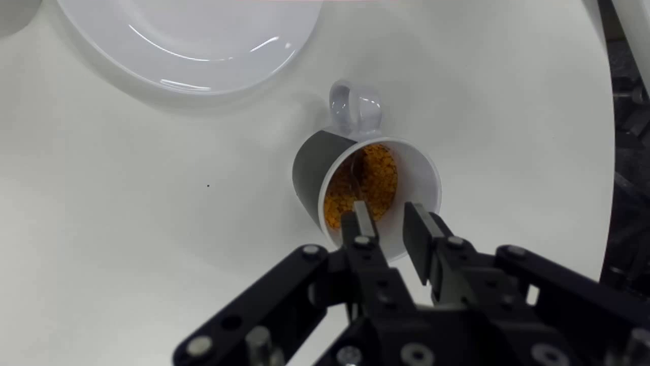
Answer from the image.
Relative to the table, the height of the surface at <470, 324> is 9.3 in.
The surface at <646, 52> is 0.7 in above the table.
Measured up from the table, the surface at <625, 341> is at 9.8 in.
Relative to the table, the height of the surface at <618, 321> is 9.7 in.
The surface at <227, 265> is 0.0 in above the table.
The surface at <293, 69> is 0.0 in above the table.
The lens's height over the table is 11.8 in.
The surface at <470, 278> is 8.9 in above the table.
